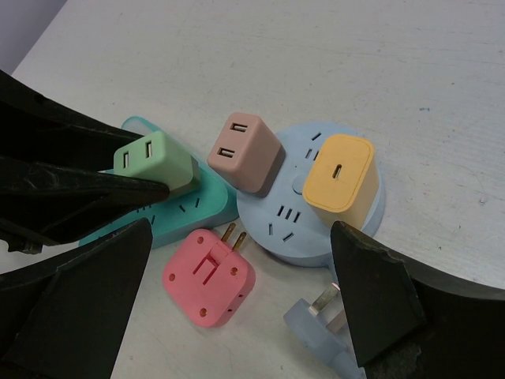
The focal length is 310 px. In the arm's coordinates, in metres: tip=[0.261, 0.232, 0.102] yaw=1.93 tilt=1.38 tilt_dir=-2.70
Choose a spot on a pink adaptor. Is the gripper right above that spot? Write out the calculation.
Pink adaptor: at (209, 279)
Going straight down, the gripper lands at: (282, 261)
Gap right in the image: about -0.058 m
Gap up in the image: about -0.007 m
Image right, in the arm's axes = (cos(yaw), sin(yaw)) = (cos(1.93), sin(1.93)) = (-0.352, 0.936)
Image up, in the arm's axes = (-sin(yaw), cos(yaw)) = (-0.936, -0.352)
Move = gap right * image right + gap up * image up = -0.058 * (-0.352, 0.936) + (-0.007) * (-0.936, -0.352) = (0.027, -0.052) m
Target = tip + move = (0.261, 0.232) + (0.027, -0.052) = (0.288, 0.180) m
Length of the move = sqrt(0.027^2 + (-0.052)^2) = 0.059 m
Lined up (within 0.02 m)? 0.059 >= 0.02, so no
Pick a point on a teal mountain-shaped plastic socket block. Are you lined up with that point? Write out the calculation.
Teal mountain-shaped plastic socket block: at (209, 207)
Going straight down, the gripper lands at: (282, 261)
Gap right in the image: about -0.052 m
Gap up in the image: about 0.044 m
Image right, in the arm's axes = (cos(yaw), sin(yaw)) = (cos(1.93), sin(1.93)) = (-0.352, 0.936)
Image up, in the arm's axes = (-sin(yaw), cos(yaw)) = (-0.936, -0.352)
Move = gap right * image right + gap up * image up = -0.052 * (-0.352, 0.936) + 0.044 * (-0.936, -0.352) = (-0.023, -0.064) m
Target = tip + move = (0.261, 0.232) + (-0.023, -0.064) = (0.238, 0.168) m
Length of the move = sqrt((-0.023)^2 + (-0.064)^2) = 0.068 m
Lined up (within 0.02 m)? 0.068 >= 0.02, so no
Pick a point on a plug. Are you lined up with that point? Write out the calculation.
Plug: at (248, 154)
Going straight down, the gripper lands at: (282, 261)
Gap right in the image: about -0.001 m
Gap up in the image: about 0.051 m
Image right, in the arm's axes = (cos(yaw), sin(yaw)) = (cos(1.93), sin(1.93)) = (-0.352, 0.936)
Image up, in the arm's axes = (-sin(yaw), cos(yaw)) = (-0.936, -0.352)
Move = gap right * image right + gap up * image up = -0.001 * (-0.352, 0.936) + 0.051 * (-0.936, -0.352) = (-0.047, -0.019) m
Target = tip + move = (0.261, 0.232) + (-0.047, -0.019) = (0.214, 0.213) m
Length of the move = sqrt((-0.047)^2 + (-0.019)^2) = 0.051 m
Lined up (within 0.02 m)? 0.051 >= 0.02, so no
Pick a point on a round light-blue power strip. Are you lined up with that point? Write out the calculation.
Round light-blue power strip: at (279, 220)
Going straight down, the gripper lands at: (282, 261)
Gap right in the image: about 0.002 m
Gap up in the image: about 0.025 m
Image right, in the arm's axes = (cos(yaw), sin(yaw)) = (cos(1.93), sin(1.93)) = (-0.352, 0.936)
Image up, in the arm's axes = (-sin(yaw), cos(yaw)) = (-0.936, -0.352)
Move = gap right * image right + gap up * image up = 0.002 * (-0.352, 0.936) + 0.025 * (-0.936, -0.352) = (-0.024, -0.007) m
Target = tip + move = (0.261, 0.232) + (-0.024, -0.007) = (0.237, 0.225) m
Length of the move = sqrt((-0.024)^2 + (-0.007)^2) = 0.025 m
Lined up (within 0.02 m)? 0.025 >= 0.02, so no
